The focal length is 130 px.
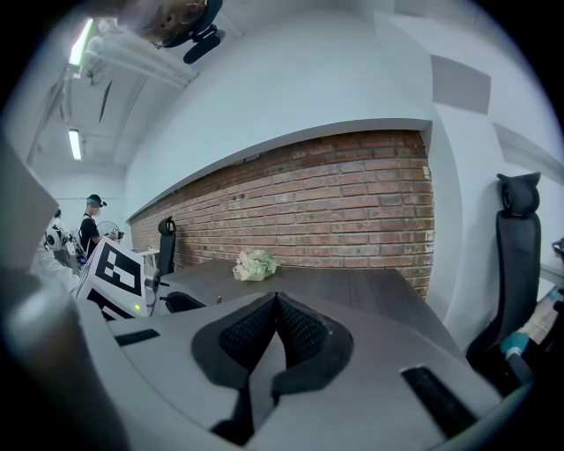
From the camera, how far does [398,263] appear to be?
1.664ft

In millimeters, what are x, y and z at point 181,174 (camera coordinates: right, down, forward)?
(-798, -419, 882)

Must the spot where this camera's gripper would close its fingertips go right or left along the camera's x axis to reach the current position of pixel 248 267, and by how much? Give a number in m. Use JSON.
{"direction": "left", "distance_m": 0.139}

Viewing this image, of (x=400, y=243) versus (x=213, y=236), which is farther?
(x=213, y=236)

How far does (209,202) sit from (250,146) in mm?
566

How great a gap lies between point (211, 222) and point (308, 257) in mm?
753

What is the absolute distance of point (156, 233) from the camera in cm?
147.3

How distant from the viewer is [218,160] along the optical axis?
0.711 meters

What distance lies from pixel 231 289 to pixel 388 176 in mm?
866

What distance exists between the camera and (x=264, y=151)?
73.4 cm

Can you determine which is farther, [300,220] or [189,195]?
[189,195]

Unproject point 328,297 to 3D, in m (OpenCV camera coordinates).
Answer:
(0.160, 0.238, 0.408)

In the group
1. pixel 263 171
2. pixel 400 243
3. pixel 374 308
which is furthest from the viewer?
pixel 263 171

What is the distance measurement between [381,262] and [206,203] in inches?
47.45

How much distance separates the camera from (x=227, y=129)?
662mm

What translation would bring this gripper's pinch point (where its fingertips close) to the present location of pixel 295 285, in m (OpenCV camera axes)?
(0.067, 0.186, 0.409)

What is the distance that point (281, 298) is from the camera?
0.322 feet

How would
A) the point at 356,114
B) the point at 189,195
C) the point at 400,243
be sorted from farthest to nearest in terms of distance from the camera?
the point at 189,195 > the point at 400,243 > the point at 356,114

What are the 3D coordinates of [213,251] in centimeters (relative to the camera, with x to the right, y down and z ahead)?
(-52.8, 19.2, 97.7)

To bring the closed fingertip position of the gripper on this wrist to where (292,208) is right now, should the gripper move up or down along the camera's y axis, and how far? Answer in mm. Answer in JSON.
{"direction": "up", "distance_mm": 153}

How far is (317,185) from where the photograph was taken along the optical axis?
2.097 ft

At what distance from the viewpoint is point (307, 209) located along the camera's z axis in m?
0.671

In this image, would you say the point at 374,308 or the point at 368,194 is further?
the point at 368,194

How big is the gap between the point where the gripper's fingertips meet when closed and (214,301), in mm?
451

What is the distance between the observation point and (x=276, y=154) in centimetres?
70.8

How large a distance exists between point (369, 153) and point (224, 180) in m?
0.897

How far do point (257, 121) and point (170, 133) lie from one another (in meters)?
1.147
